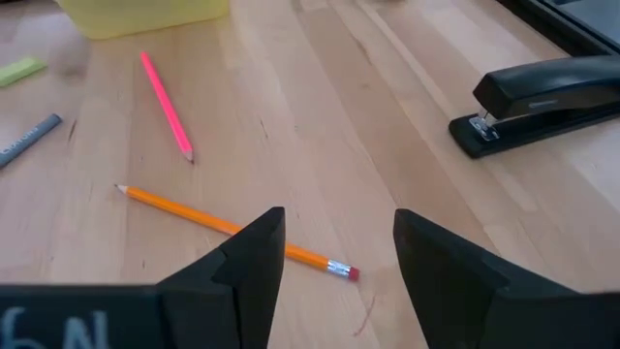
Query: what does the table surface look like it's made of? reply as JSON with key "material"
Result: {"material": "wood"}
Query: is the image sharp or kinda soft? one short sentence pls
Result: It's a bit soft and low-res, but the main objects are still easy to make out.
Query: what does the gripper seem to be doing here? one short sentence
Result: It looks like it's reaching for the orange pencil, probably to pick it up.
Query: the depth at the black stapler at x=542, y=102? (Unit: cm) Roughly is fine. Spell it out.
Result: twenty-one centimetres
